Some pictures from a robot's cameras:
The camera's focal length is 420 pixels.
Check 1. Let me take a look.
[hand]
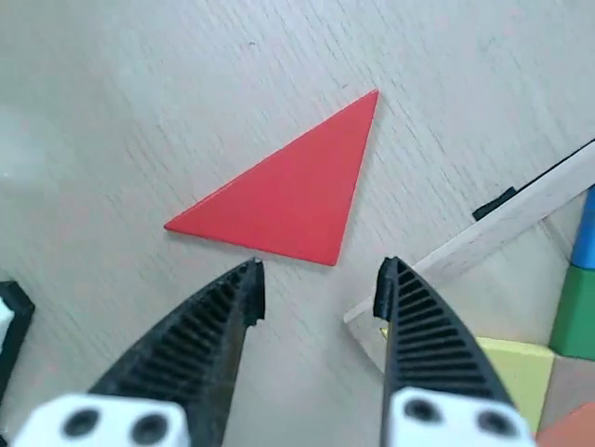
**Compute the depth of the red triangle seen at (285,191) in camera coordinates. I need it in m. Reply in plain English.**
Maybe 0.165m.

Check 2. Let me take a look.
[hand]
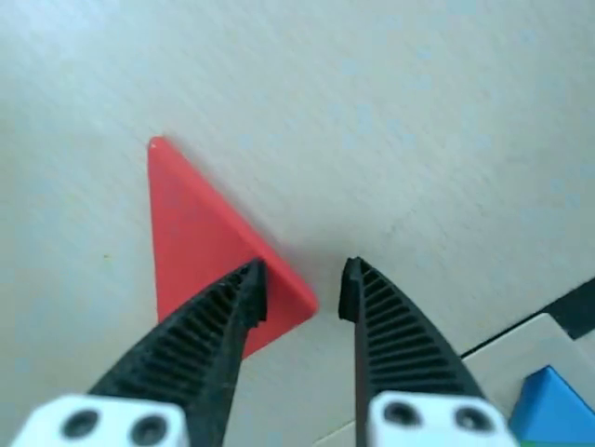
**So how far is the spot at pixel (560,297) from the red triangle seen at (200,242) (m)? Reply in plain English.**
The distance is about 0.112m.

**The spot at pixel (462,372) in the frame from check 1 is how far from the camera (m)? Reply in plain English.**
Roughly 0.087m from the viewpoint.

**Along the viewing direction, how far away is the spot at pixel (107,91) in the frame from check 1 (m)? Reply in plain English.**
0.161m.

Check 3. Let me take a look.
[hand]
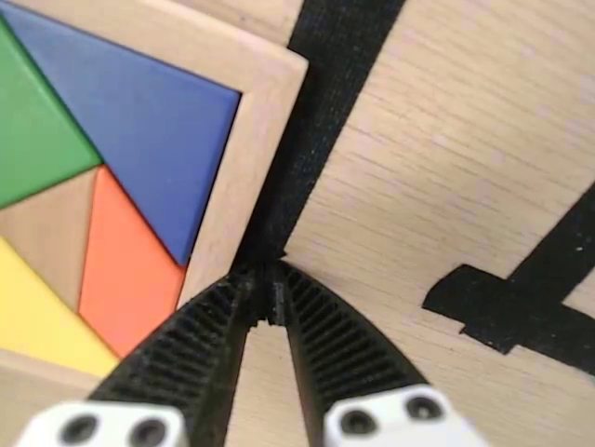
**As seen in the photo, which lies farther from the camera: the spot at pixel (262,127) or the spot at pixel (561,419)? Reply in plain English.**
I think the spot at pixel (561,419).

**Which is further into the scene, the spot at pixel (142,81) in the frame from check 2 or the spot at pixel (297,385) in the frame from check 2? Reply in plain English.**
It would be the spot at pixel (297,385) in the frame from check 2.

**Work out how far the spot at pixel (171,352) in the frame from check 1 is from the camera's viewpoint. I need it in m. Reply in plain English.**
That's 0.091m.

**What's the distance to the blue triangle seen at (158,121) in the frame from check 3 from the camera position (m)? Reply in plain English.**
Somewhere near 0.089m.

